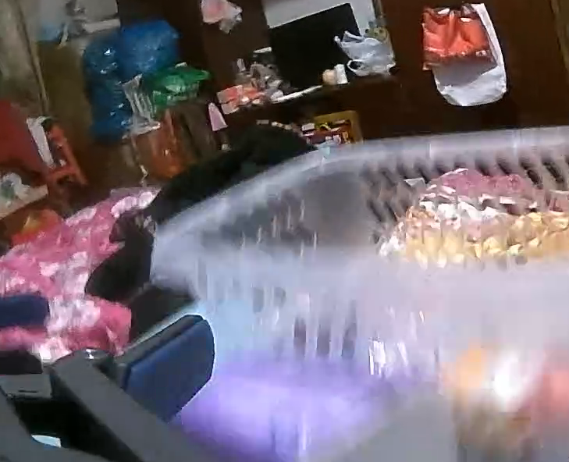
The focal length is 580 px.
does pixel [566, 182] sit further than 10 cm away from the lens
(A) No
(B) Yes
B
